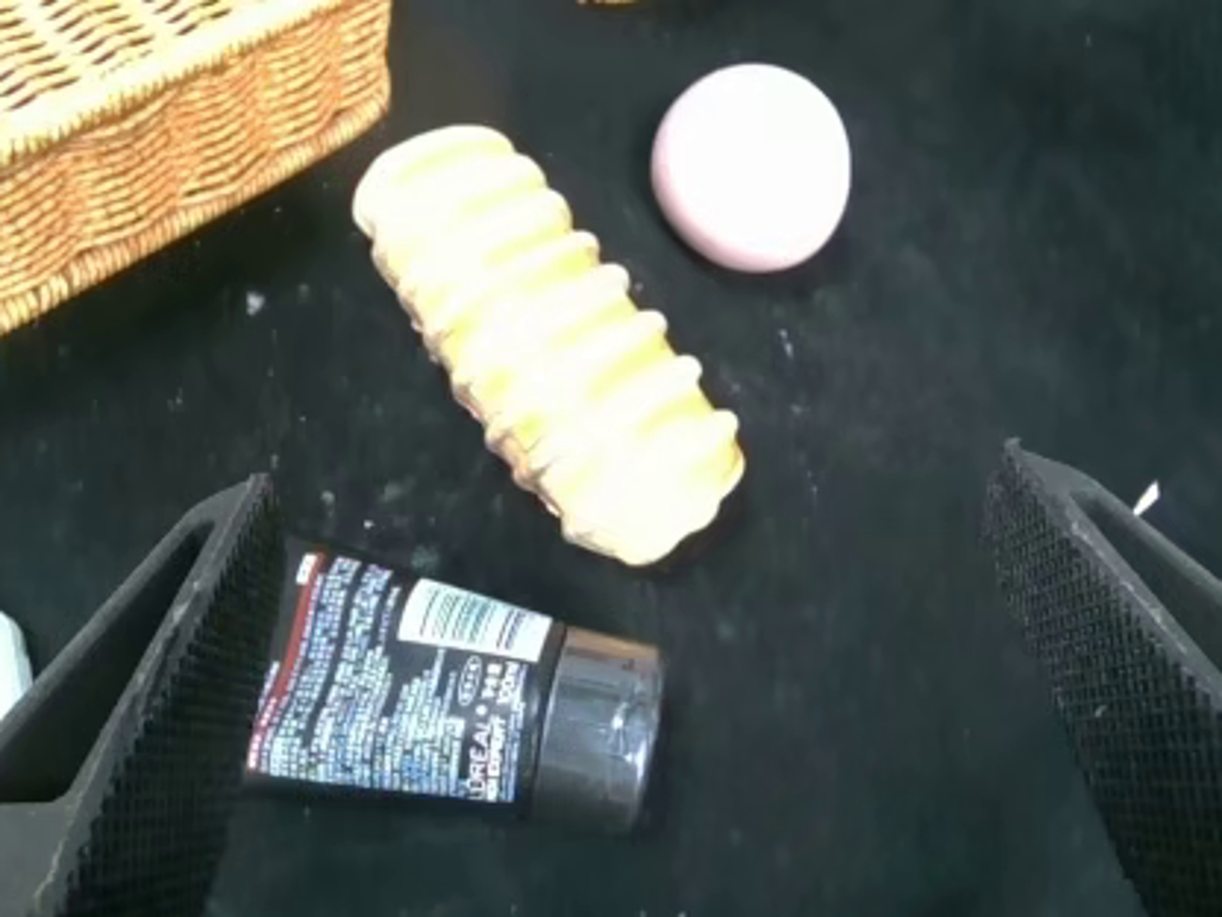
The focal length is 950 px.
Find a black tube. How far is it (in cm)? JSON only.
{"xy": [442, 695], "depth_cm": 22.7}
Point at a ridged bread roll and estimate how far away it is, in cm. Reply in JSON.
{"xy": [612, 439], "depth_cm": 26.3}
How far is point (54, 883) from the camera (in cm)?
6.5
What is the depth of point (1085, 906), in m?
0.288
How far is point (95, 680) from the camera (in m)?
0.083
